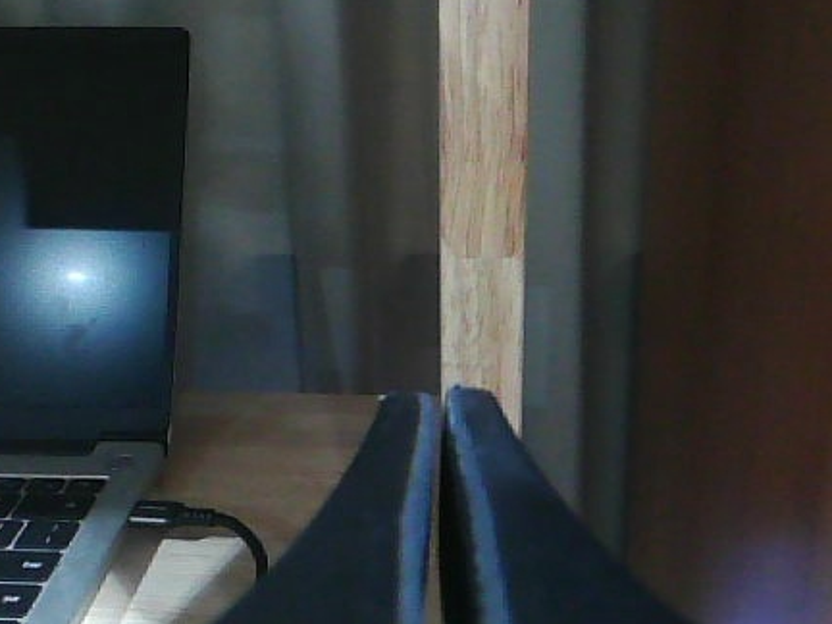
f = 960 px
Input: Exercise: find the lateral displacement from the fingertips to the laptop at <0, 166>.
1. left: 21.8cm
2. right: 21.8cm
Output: 1
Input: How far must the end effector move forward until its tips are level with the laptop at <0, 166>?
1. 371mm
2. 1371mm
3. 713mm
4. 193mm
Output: 1
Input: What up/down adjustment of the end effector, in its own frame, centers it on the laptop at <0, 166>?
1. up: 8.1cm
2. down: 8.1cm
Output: 2
